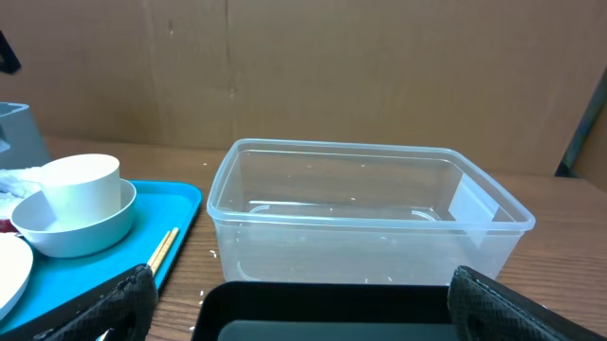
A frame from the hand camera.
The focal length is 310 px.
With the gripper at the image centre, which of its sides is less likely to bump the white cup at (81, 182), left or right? Right
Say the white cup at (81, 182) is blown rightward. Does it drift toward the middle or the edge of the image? The middle
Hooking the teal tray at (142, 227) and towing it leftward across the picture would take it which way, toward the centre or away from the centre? Away from the centre
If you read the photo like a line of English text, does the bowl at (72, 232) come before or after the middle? Before
